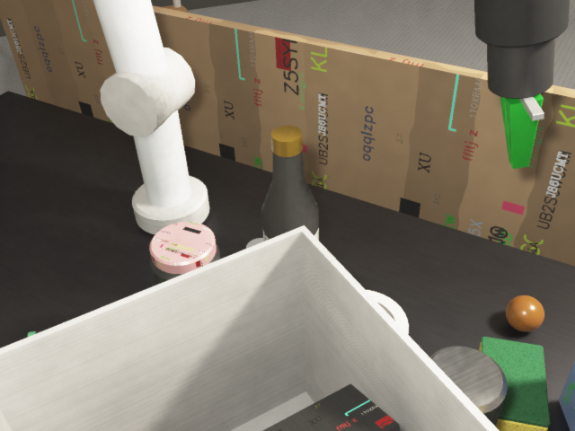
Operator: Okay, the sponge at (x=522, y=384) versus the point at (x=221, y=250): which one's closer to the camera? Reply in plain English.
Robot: It looks like the sponge at (x=522, y=384) is nearer.
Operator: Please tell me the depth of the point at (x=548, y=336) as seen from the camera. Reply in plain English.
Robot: About 678 mm.
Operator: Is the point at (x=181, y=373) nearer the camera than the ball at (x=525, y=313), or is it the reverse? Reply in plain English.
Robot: The point at (x=181, y=373) is nearer.
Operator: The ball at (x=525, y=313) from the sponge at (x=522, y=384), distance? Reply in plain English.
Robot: About 98 mm, straight-line.
